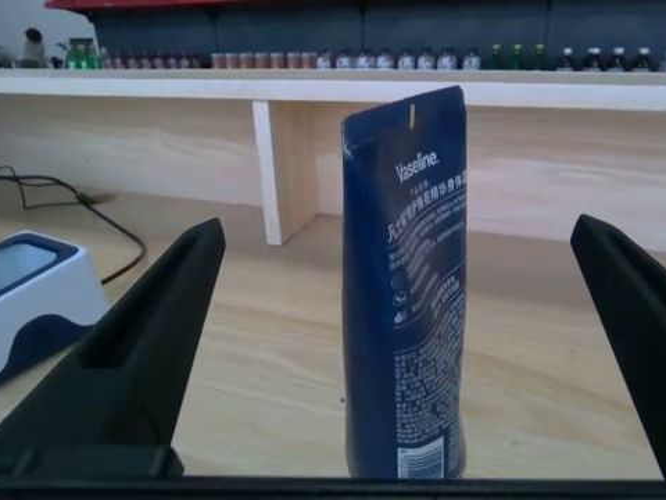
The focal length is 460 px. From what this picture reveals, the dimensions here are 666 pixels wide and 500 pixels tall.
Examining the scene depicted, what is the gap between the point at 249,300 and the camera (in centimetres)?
41.8

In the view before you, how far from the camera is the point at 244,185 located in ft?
2.06

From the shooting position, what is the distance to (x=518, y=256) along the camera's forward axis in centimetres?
45.6

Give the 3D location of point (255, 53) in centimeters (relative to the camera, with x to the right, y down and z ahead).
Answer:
(-38.1, -98.6, 232.9)

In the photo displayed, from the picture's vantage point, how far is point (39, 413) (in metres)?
0.07

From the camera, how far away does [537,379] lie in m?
0.30

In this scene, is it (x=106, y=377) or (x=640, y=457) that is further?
(x=640, y=457)

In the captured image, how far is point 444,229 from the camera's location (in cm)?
14.8

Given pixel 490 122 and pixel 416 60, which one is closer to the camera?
pixel 490 122

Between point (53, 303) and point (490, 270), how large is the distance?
0.37 m

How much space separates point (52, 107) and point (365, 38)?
5.396 ft

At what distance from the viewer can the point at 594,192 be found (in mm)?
446

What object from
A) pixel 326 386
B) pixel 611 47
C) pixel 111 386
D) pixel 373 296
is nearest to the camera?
pixel 111 386

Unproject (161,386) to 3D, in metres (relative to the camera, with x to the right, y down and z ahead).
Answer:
(-0.031, 0.025, 0.087)

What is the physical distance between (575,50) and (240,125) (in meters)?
1.69

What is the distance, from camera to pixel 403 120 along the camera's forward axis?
132 mm

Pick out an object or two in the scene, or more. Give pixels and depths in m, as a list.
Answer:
- tube (404, 278): 0.133 m

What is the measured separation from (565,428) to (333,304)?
20.4 centimetres
